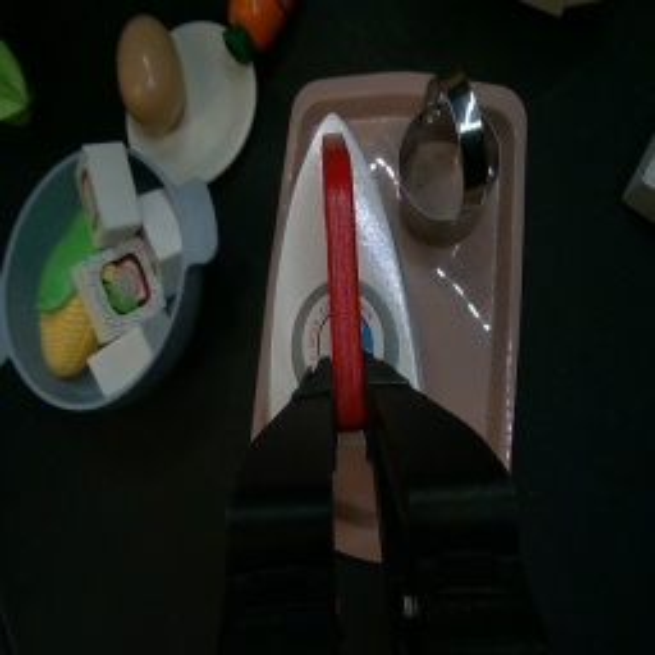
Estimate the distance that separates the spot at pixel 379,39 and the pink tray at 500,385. 21.3 centimetres
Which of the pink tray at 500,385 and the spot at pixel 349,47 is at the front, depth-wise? the pink tray at 500,385
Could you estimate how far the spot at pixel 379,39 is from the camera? 30.7 centimetres
